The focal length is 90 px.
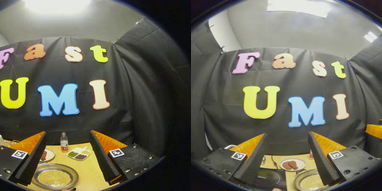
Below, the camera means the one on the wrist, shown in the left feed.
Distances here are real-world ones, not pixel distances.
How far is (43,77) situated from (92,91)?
45.8 centimetres

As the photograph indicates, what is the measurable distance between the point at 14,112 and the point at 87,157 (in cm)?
73.8

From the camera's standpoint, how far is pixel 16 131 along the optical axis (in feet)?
1.45

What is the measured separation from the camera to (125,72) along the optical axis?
902 mm

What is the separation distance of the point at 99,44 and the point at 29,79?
3.063 ft

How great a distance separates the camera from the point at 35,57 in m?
0.59

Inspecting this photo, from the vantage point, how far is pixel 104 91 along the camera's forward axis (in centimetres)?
81.3

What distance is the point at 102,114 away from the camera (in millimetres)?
787

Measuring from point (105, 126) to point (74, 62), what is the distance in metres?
0.76

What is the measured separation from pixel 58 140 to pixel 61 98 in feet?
1.46

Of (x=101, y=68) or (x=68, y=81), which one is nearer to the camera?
(x=68, y=81)

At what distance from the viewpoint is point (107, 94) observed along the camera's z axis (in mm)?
822

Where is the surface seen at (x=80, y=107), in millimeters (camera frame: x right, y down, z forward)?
(-130, 119, 720)

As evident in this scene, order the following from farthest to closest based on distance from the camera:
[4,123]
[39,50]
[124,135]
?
[124,135], [39,50], [4,123]

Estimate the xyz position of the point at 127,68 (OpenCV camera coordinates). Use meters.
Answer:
(0.388, -0.340, 0.891)

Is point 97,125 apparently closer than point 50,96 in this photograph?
No

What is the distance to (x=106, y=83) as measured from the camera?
32.85 inches

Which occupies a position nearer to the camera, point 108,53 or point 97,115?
point 97,115

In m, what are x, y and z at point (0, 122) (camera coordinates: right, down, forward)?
(-0.811, 0.282, 0.348)

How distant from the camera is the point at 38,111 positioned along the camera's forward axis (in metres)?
0.57

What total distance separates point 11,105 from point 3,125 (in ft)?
0.84

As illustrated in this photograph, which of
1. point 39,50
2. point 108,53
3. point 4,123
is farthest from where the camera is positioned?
point 108,53

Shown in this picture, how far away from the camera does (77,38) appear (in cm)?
79.8
